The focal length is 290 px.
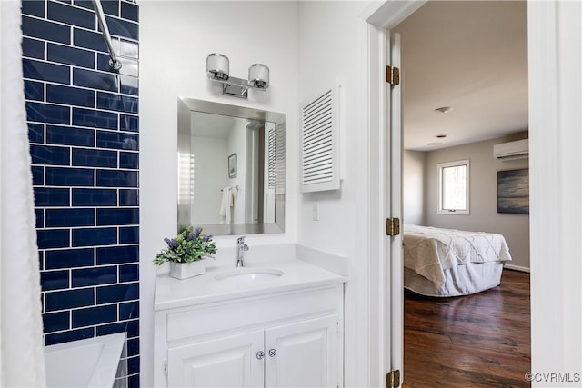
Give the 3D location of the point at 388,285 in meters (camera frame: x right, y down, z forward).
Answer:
(0.49, 0.46, 1.47)

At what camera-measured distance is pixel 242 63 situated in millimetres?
2006

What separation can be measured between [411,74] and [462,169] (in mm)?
4134

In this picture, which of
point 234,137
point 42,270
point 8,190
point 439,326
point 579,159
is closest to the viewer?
point 8,190

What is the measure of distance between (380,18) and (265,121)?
950mm

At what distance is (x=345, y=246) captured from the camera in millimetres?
1583

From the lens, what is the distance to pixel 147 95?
1717 millimetres

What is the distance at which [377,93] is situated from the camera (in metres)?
1.46

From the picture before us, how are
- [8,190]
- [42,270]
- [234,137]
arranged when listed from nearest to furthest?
[8,190] → [42,270] → [234,137]

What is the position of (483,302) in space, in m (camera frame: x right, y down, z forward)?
(2.33, 1.31, 3.56)

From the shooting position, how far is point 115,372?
1.18 metres

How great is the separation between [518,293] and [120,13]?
513 centimetres

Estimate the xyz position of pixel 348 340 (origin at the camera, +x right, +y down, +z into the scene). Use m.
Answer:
(0.30, 0.77, 1.54)

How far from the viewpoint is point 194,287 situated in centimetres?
141

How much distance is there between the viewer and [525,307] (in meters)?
3.37

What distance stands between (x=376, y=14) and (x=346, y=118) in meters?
0.50

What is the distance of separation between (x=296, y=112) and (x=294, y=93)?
139 mm

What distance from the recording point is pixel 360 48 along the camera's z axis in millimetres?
1475

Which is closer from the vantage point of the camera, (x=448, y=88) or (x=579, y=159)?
(x=579, y=159)

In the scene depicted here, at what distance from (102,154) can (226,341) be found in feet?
3.67

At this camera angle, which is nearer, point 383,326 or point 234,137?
point 383,326

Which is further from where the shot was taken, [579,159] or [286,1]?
[286,1]

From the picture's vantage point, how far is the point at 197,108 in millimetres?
1849
